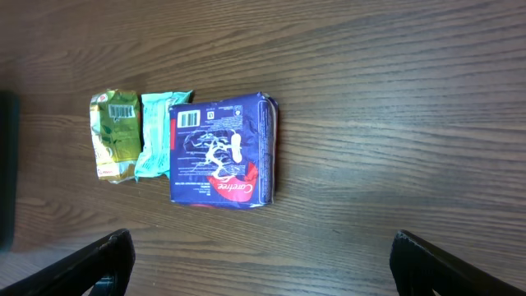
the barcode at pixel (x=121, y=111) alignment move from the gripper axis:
Left: 185 millimeters / down: 31 millimeters
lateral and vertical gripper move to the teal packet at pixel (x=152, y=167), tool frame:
Left: 148 millimeters / down: 104 millimeters
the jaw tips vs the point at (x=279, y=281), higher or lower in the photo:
Higher
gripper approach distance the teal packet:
244 millimeters
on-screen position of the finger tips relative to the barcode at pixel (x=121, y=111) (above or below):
Below
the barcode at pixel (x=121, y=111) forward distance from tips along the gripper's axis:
263 millimeters
